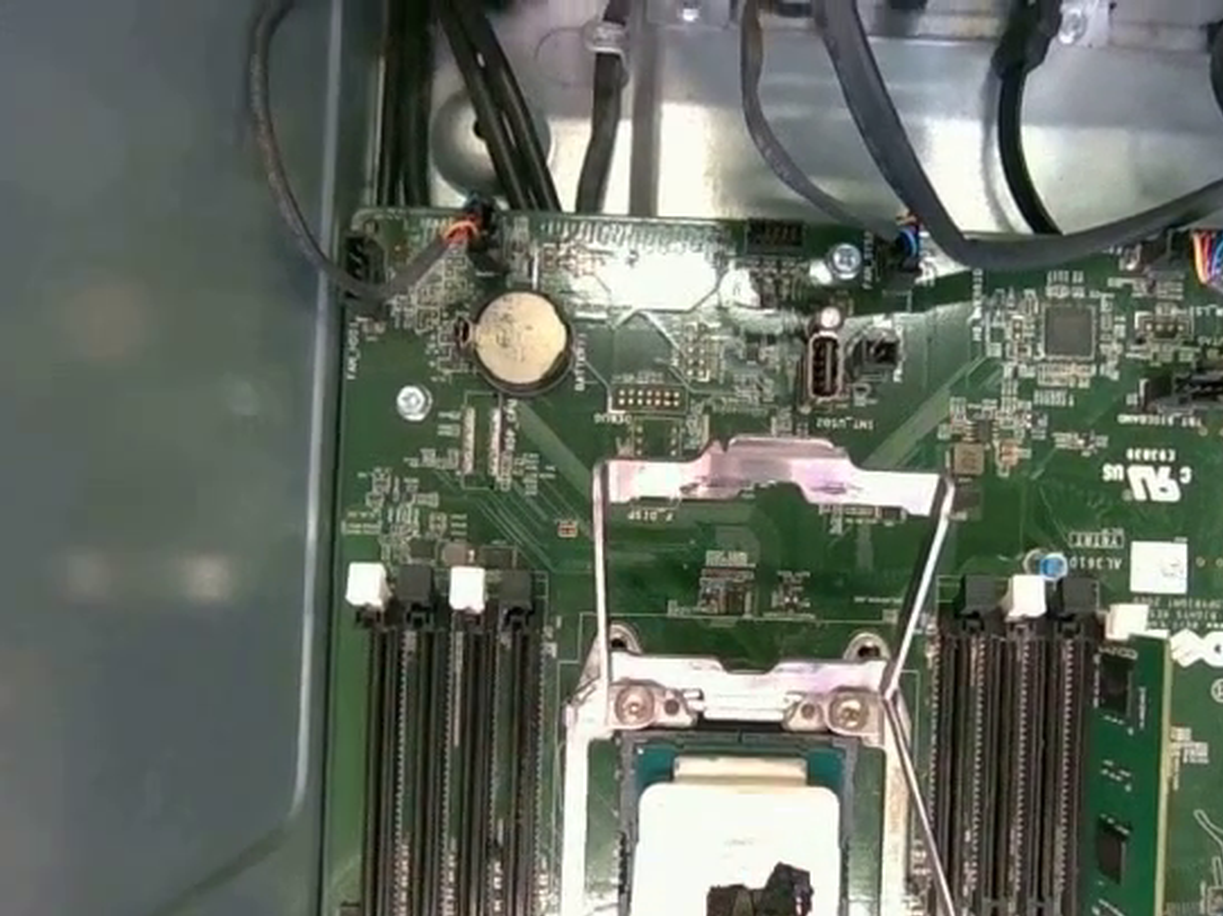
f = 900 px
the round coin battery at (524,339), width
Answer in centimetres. Best guess: 2.3 centimetres.
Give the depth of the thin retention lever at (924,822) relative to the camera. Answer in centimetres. 19.8 centimetres from the camera.
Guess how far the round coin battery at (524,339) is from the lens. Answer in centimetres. I'd estimate 19.4 centimetres.
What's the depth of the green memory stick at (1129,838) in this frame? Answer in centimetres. The depth is 17.8 centimetres.
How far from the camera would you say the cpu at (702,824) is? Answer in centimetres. Depth: 19.1 centimetres.
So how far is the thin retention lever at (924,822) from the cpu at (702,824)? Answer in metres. Best guess: 0.050 metres.
